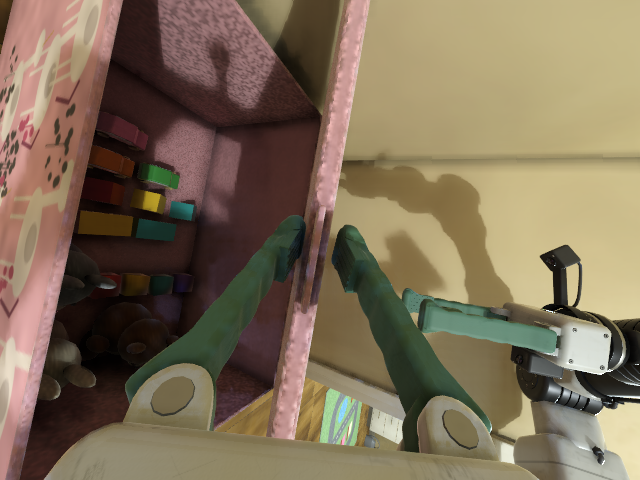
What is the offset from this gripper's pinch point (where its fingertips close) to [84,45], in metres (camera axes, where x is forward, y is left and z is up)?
(0.041, 0.210, 0.175)

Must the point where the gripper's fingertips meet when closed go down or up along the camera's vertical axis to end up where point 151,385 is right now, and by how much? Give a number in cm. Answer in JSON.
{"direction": "down", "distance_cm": 3.6}

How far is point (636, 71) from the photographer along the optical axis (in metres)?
0.348

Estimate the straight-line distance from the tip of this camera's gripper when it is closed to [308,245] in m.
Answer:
0.029

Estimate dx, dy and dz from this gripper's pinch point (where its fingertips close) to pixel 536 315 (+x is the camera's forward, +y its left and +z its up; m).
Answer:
(0.095, -0.243, -0.084)

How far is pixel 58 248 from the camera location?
0.196m

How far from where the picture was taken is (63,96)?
0.226 m

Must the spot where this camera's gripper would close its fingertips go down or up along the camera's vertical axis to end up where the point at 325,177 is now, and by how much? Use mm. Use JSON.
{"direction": "up", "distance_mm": 39}

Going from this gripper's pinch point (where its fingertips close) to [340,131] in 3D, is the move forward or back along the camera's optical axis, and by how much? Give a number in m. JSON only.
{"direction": "back", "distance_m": 0.026}

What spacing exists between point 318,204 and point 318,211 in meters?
0.017

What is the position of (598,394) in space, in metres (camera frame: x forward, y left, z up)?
(0.390, -0.447, -0.248)

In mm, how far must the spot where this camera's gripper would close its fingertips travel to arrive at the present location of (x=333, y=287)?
676

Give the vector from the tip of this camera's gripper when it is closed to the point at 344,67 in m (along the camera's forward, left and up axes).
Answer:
(-0.024, -0.016, 0.109)

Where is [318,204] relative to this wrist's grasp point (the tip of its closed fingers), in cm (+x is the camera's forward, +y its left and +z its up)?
(-2.8, 0.0, 2.2)

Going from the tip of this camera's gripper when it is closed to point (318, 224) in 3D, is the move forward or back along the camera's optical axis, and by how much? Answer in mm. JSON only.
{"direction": "back", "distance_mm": 45}

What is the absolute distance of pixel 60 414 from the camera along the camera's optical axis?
0.350 m

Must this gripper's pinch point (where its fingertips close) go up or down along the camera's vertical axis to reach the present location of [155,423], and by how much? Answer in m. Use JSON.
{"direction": "down", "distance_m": 0.041}

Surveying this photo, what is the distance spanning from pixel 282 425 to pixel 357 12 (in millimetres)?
258

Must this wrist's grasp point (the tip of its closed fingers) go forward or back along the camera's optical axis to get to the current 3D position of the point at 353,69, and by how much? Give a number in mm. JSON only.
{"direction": "back", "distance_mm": 23}
